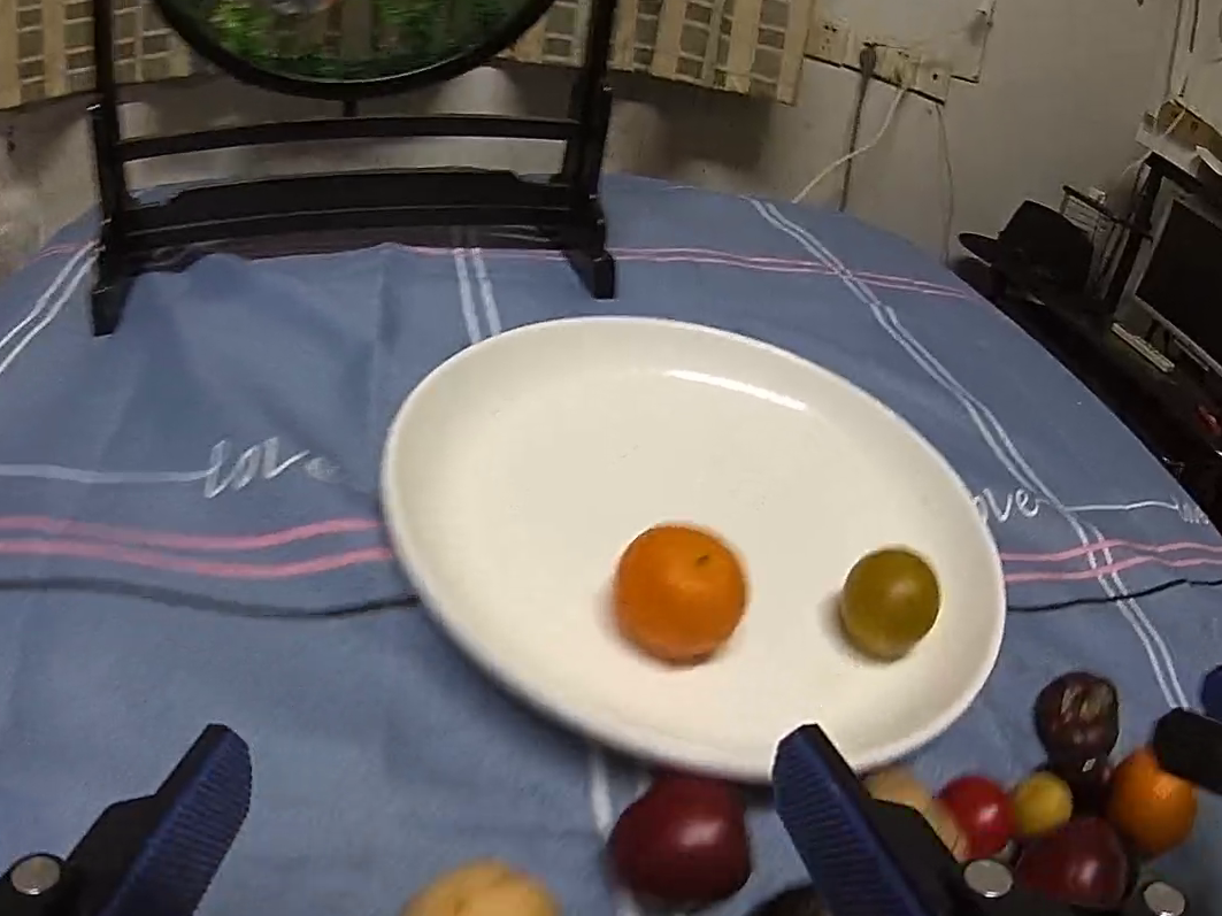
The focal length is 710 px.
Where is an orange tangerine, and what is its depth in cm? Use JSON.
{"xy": [679, 591], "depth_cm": 21.8}
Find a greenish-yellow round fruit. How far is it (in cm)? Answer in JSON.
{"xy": [890, 602], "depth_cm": 22.0}
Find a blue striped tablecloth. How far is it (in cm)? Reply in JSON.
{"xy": [51, 612], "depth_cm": 21.8}
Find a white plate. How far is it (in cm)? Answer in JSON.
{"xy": [694, 451], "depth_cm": 32.0}
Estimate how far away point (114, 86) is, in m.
0.344
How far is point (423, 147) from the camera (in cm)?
99.5
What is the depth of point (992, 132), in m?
1.002
